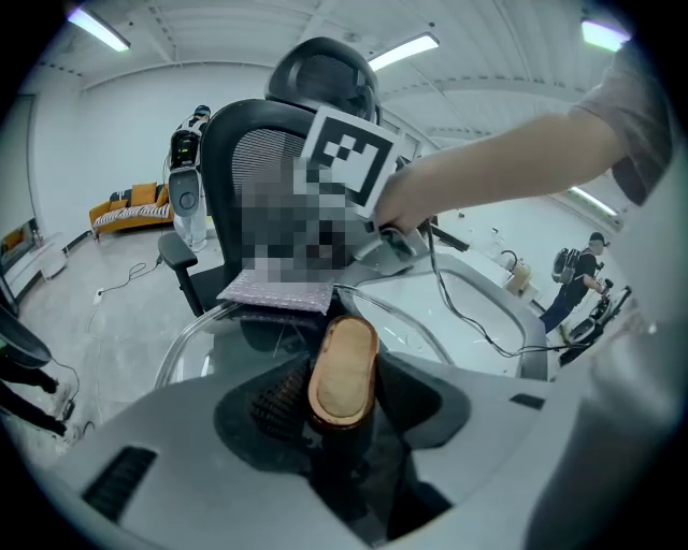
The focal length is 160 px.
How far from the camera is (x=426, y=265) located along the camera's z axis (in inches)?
17.61

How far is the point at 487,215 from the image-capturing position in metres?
3.20

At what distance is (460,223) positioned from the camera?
150.42 inches

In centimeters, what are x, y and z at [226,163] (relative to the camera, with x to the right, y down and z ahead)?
(-15.2, -14.5, 16.0)

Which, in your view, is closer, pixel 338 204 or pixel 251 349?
pixel 338 204

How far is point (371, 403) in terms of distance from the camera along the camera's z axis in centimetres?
7.7

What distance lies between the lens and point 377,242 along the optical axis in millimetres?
133

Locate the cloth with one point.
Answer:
(277, 290)

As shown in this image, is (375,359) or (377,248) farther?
(377,248)

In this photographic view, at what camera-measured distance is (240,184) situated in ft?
0.65

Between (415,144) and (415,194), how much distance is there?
5.28m

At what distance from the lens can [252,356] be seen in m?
0.14

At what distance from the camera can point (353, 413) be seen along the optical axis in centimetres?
7.8

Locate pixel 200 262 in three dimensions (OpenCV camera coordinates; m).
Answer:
(-1.538, -0.124, 1.418)

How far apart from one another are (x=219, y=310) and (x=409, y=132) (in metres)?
5.06

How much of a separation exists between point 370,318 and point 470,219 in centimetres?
502.1

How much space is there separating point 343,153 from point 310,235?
7.3 cm

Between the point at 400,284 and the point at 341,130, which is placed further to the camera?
the point at 400,284
